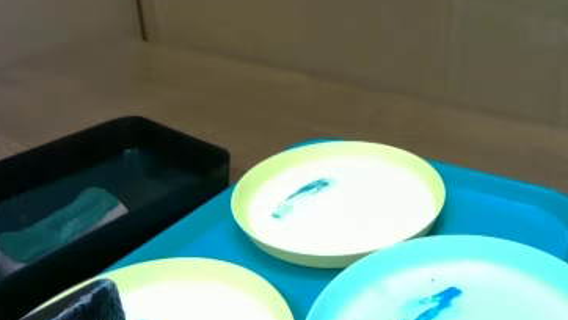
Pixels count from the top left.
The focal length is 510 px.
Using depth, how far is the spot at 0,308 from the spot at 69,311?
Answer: ~32.9cm
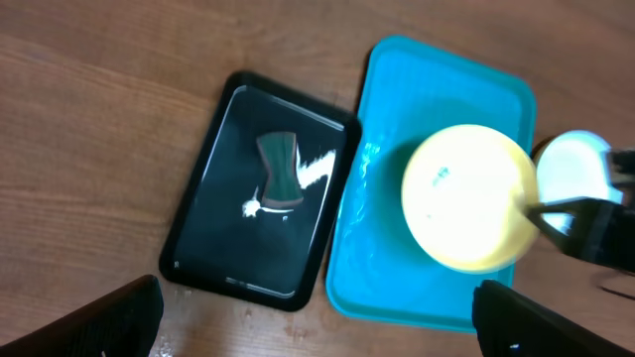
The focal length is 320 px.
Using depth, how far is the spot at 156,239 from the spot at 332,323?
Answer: ~26.1cm
